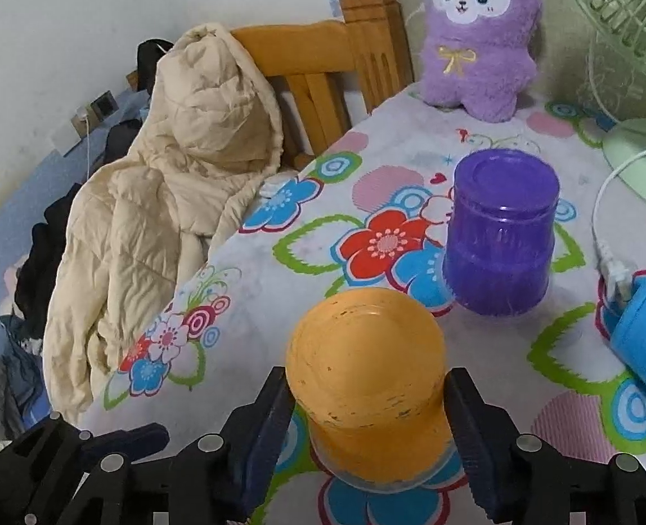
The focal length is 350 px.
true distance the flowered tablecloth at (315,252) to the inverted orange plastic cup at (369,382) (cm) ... 16.7
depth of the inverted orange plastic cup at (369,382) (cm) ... 10.1
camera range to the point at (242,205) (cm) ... 55.1
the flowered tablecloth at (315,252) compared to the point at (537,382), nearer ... point at (537,382)
